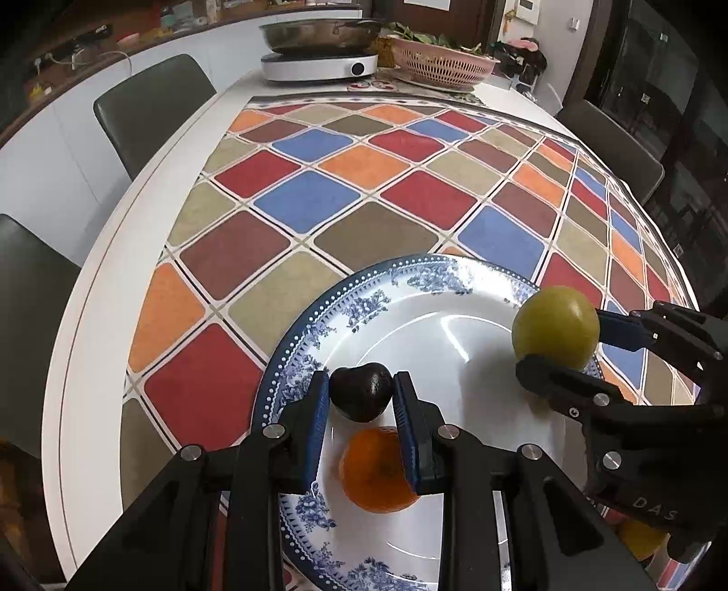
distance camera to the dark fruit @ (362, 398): 112 mm
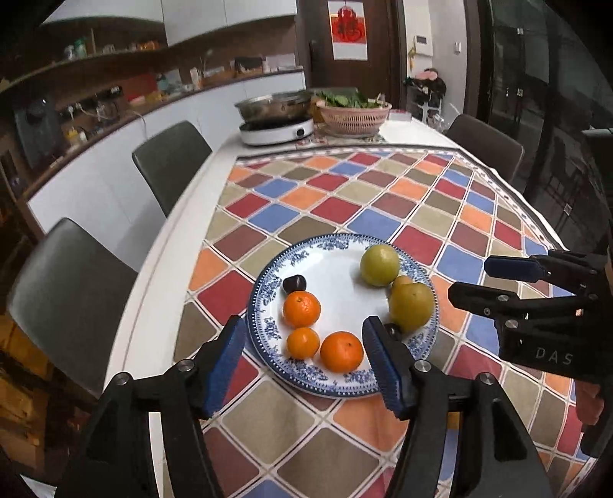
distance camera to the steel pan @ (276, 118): 629 mm
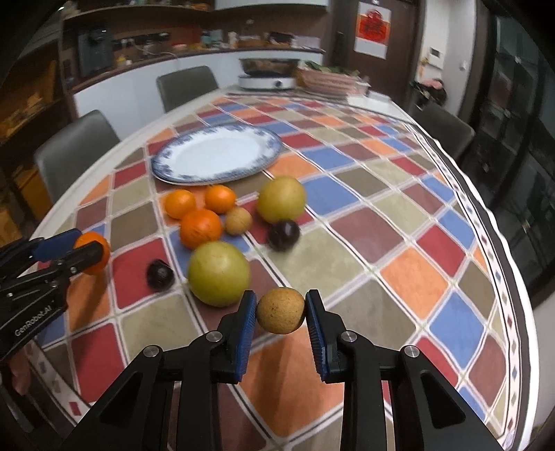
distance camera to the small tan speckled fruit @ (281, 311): 105 mm
